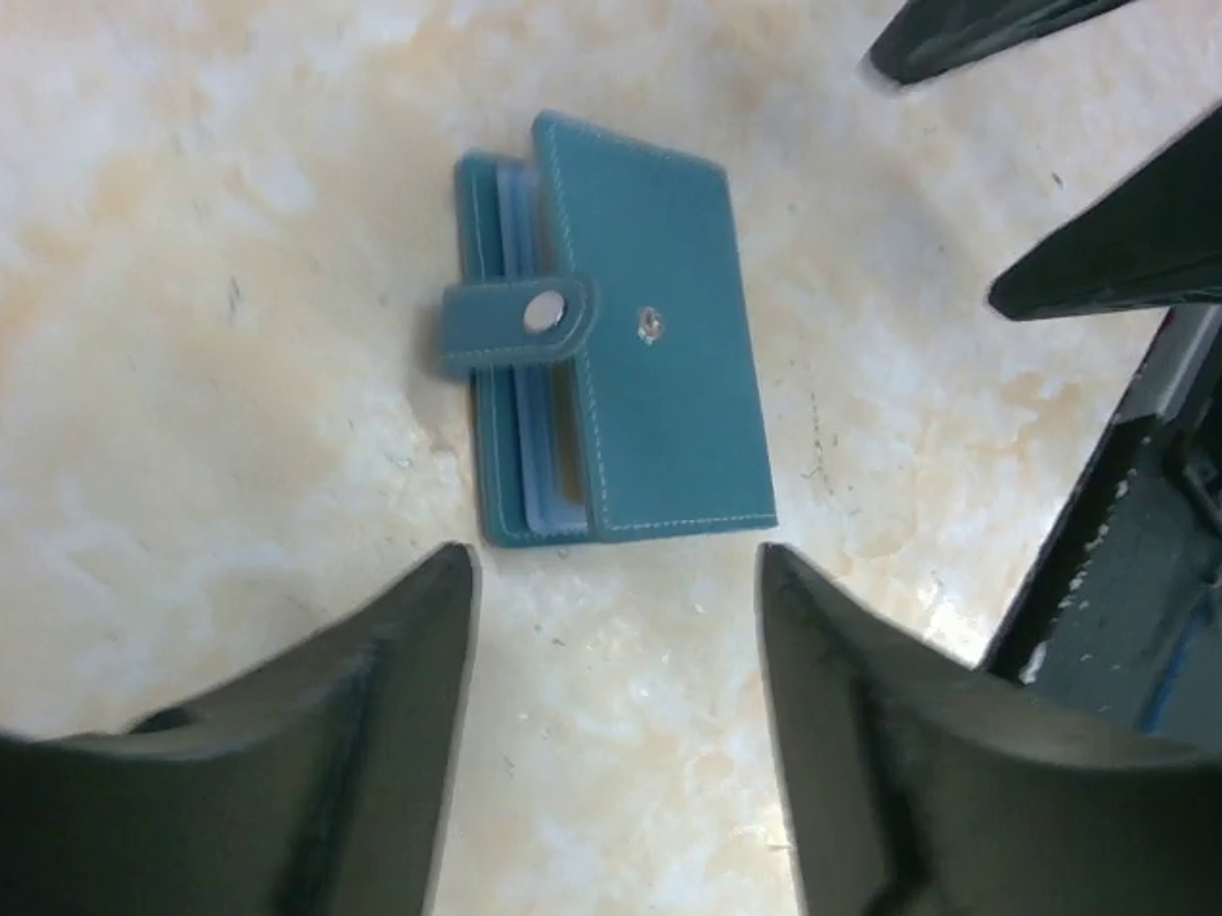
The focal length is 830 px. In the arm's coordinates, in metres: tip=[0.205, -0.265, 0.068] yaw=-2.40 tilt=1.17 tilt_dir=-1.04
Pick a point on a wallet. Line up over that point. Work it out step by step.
Wallet: pixel (597, 339)
Spot straight below the gripper: (505, 592)
Offset right in the image ≈ 0.009 m
Offset up in the image ≈ 0.056 m
Image right, in the arm's axes = (cos(yaw), sin(yaw)) = (cos(-2.40), sin(-2.40)) = (-0.737, -0.675)
Image up, in the arm's axes = (-sin(yaw), cos(yaw)) = (0.675, -0.737)
Move = offset right * image right + offset up * image up = 0.009 * (-0.737, -0.675) + 0.056 * (0.675, -0.737) = (0.031, -0.047) m
Goal = tip + move = (0.205, -0.265) + (0.031, -0.047) = (0.236, -0.312) m
Length of the move = sqrt(0.031^2 + (-0.047)^2) = 0.056 m
Lined up already (within 0.02 m)? 0.056 >= 0.02, so no
